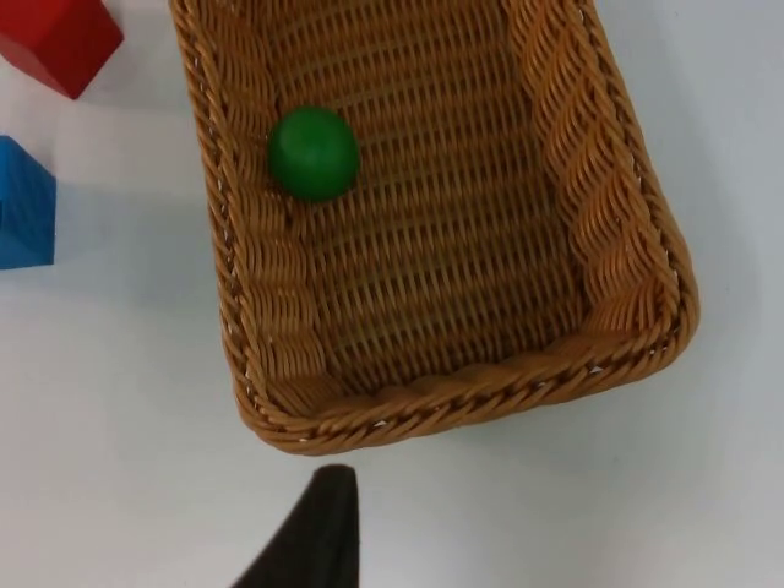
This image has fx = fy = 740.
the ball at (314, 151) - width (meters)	0.04
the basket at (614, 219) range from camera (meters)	0.33
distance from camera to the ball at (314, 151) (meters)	0.34
